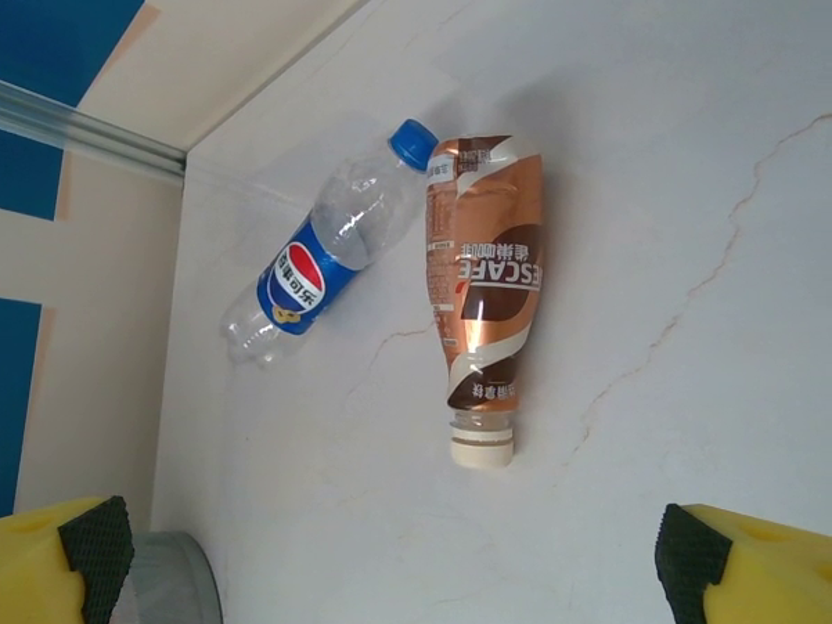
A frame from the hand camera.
What 3D move, in the hand's own frame, puts the fingertips on the brown bottle at pixel x=486, y=183 (mm)? A rough figure will do.

right by 45 mm, then up by 19 mm, then forward by 195 mm

How far should the end effector advance along its axis to be level with the white cap (mm)? A rough figure will do.

148 mm

Robot, how far forward along the tool axis is the blue-labelled bottle at pixel x=368, y=204 from your fingertips (mm)? A rough figure will do.

286 mm

Identify whether the white cap is left or right of the gripper in the image.

right

am i left of the blue-labelled bottle at pixel x=368, y=204
Return a boolean.

false

